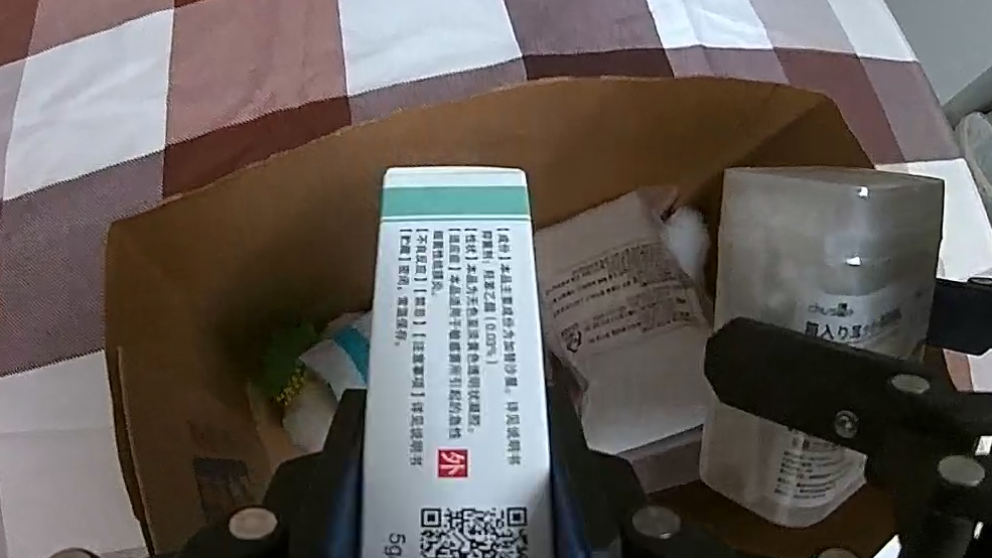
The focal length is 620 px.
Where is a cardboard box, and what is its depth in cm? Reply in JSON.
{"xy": [267, 247], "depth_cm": 18.8}
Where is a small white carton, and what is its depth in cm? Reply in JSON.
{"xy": [457, 556], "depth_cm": 9.0}
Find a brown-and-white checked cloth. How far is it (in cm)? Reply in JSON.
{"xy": [88, 83], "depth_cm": 32.1}
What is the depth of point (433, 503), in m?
0.10
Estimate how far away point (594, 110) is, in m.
0.18
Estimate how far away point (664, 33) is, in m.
0.40
